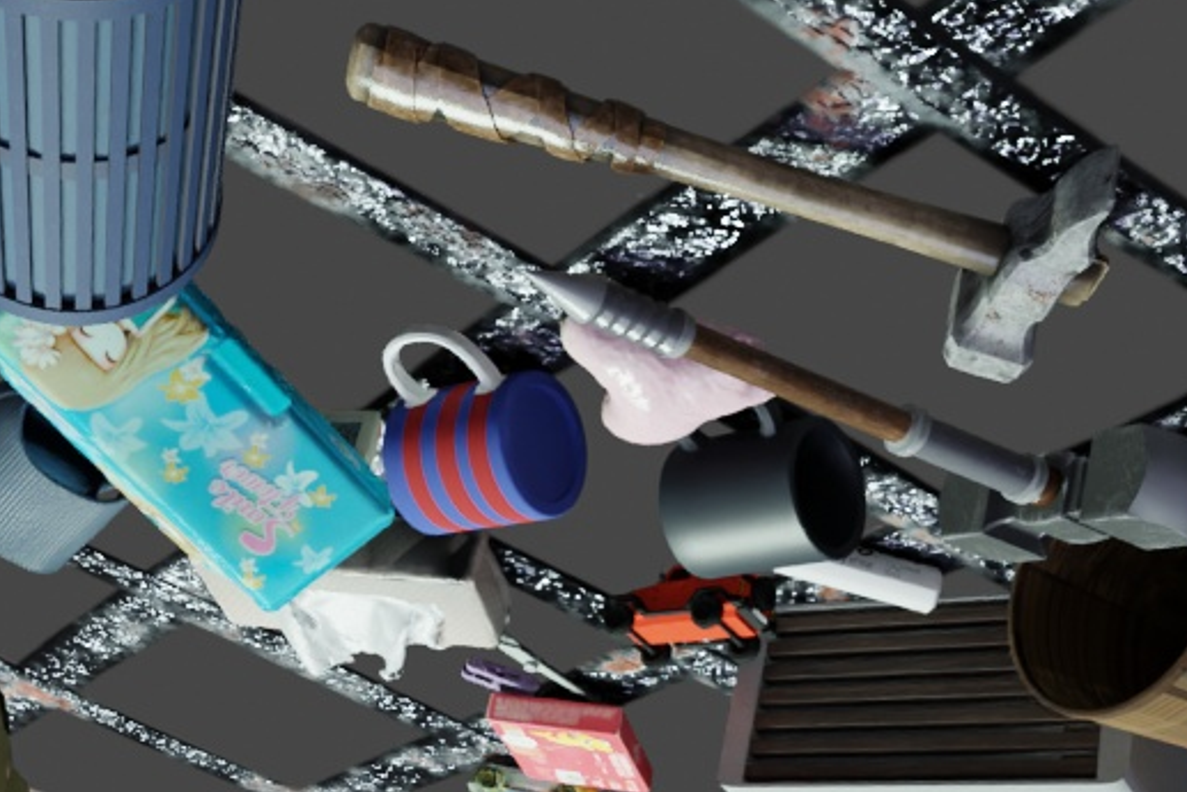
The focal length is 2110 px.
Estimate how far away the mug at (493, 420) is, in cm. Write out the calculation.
Opposite edges: (374, 462), (587, 462)
Real size parallel to the image plane: about 10.7 cm
Apparent size = 587 - 374 = 213 px
Distance from the camera = focal length * real size / apparent size = 2110 * 10.7 / 213 = 106.0 cm
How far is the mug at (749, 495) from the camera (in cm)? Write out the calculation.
Opposite edges: (657, 496), (866, 496)
Real size parallel to the image plane: about 10.3 cm
Apparent size = 866 - 657 = 209 px
Distance from the camera = focal length * real size / apparent size = 2110 * 10.3 / 209 = 104.0 cm
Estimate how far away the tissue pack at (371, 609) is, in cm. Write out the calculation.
Opposite edges: (224, 615), (497, 560)
Real size parallel to the image plane: about 16.7 cm
Apparent size = sqrt((497 - 224)^2 + (615 - 560)^2) = 278 px
Distance from the camera = focal length * real size / apparent size = 2110 * 16.7 / 278 = 126.8 cm
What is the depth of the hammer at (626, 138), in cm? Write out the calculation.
Opposite edges: (343, 84), (1112, 216)
Real size parallel to the image plane: about 32.0 cm
Apparent size = sqrt((1112 - 343)^2 + (216 - 84)^2) = 780 px
Distance from the camera = focal length * real size / apparent size = 2110 * 32.0 / 780 = 86.6 cm
